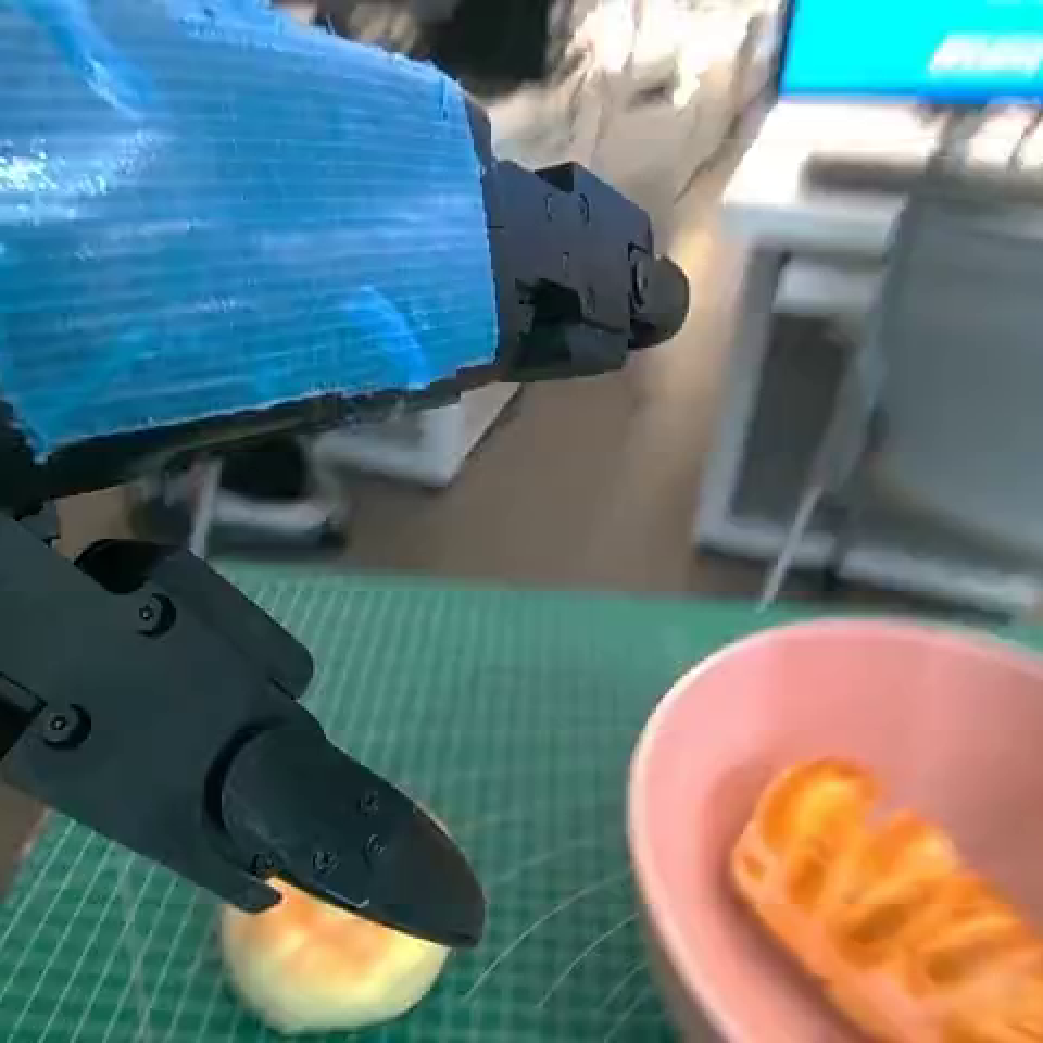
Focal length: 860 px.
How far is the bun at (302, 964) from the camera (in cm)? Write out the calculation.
Physical span ≈ 6.6 cm
Edges: (221, 931), (410, 1008)
Span in pixels = √((410 − 221)² + (1008 − 931)²) = 204 px
Distance = focal length × physical span ÷ span in pixels = 860 × 6.6 ÷ 204 = 27.8 cm
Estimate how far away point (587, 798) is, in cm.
36.6
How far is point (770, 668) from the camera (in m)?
0.307
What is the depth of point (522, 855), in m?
0.341
